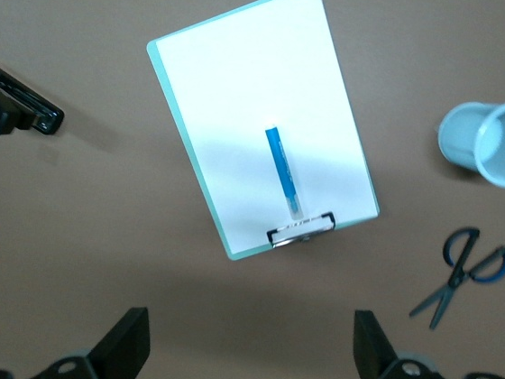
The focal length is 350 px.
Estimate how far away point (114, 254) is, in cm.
50.5
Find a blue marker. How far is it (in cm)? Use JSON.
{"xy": [272, 134], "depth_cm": 44.8}
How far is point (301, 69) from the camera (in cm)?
43.9
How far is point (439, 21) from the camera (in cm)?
42.3
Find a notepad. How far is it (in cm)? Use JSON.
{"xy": [252, 69], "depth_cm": 44.0}
